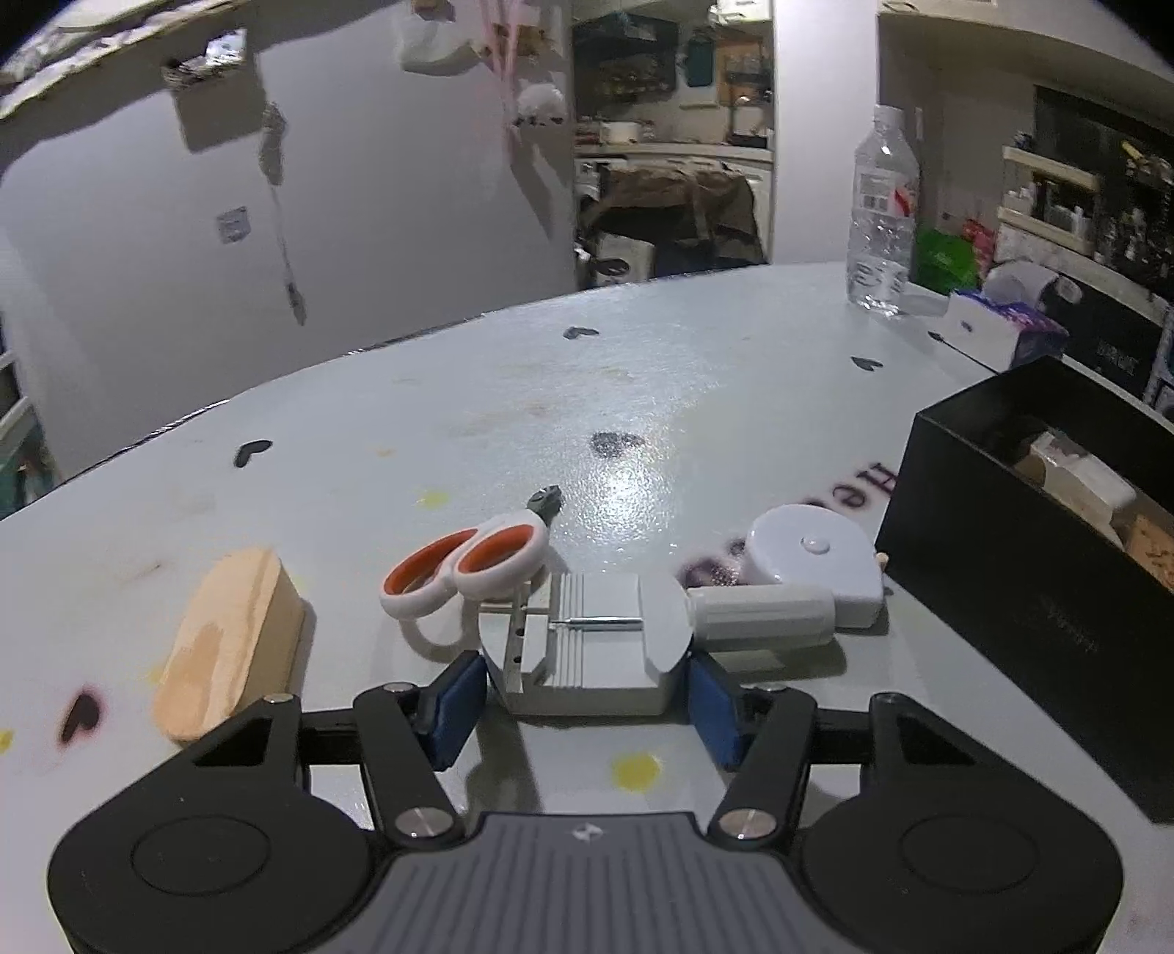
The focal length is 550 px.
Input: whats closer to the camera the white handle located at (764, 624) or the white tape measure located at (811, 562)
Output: the white handle
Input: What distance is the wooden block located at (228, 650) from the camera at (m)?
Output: approximately 0.148 m
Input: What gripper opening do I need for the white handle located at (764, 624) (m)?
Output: approximately 0.019 m
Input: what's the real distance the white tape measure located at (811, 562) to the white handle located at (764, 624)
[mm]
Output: approximately 48 mm
